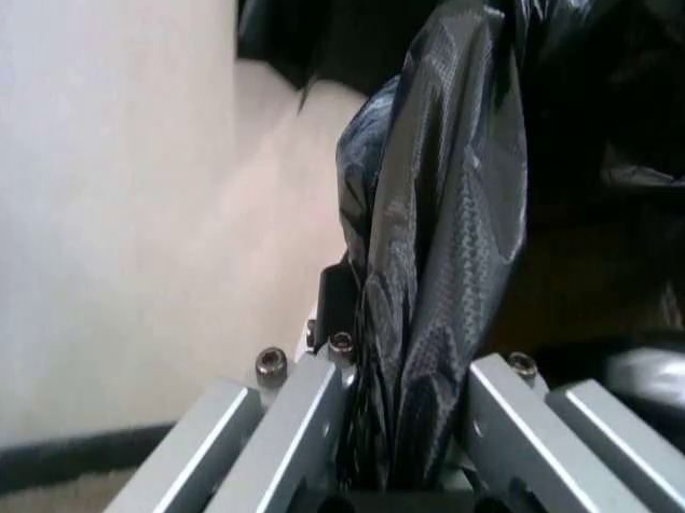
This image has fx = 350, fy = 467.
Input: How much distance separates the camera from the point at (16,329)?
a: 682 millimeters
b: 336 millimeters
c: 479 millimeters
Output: b
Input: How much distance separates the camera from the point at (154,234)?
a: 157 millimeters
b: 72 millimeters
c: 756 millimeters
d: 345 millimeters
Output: d
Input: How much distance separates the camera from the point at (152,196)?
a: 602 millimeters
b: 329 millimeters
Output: b
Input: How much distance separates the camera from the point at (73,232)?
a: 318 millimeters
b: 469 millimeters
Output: a
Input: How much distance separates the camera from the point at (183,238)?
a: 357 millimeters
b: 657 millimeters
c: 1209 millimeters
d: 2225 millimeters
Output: a
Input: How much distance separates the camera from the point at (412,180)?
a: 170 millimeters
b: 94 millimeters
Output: b
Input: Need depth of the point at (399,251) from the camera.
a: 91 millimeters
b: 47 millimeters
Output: a
